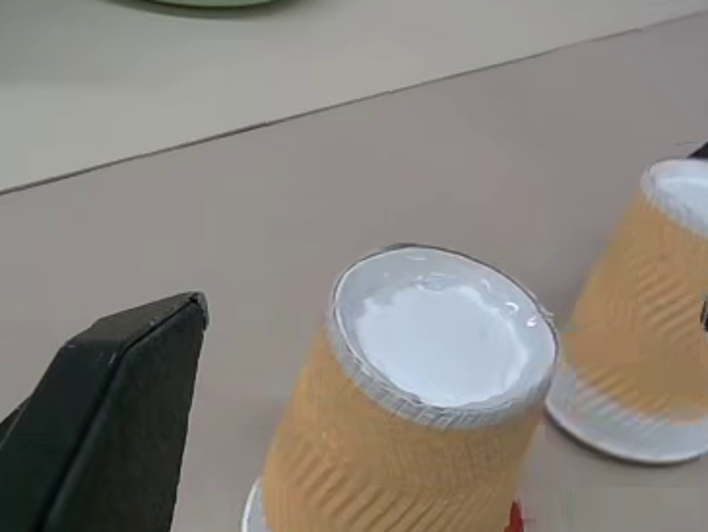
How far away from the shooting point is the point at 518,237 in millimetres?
335

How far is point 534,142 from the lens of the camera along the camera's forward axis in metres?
0.41

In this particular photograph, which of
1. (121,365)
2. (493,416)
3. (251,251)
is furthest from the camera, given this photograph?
(251,251)

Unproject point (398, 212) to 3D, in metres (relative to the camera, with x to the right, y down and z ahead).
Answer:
(0.020, -0.023, 0.336)

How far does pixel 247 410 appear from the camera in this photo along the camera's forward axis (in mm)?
240

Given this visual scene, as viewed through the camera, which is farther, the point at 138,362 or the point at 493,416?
the point at 493,416

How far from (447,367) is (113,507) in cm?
10.2

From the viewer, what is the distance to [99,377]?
0.07 m

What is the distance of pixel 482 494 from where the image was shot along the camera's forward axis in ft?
0.58

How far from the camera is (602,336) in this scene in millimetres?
244

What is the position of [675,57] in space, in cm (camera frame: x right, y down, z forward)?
(23.7, -15.3, 55.3)

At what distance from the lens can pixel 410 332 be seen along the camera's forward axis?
0.17 metres

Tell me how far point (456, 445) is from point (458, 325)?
27 millimetres

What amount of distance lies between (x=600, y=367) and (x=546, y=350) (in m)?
0.08

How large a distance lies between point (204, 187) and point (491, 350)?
189 millimetres

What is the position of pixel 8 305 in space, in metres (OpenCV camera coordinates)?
(-0.112, 0.013, 0.255)

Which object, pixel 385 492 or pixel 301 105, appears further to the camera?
pixel 301 105

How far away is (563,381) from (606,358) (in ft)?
0.06

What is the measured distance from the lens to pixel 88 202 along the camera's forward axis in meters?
0.30

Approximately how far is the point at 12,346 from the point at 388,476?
13.6 centimetres

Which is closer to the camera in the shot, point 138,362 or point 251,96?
point 138,362

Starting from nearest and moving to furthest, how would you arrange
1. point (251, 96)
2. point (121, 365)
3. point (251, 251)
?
point (121, 365) < point (251, 251) < point (251, 96)

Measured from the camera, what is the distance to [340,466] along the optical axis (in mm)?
174
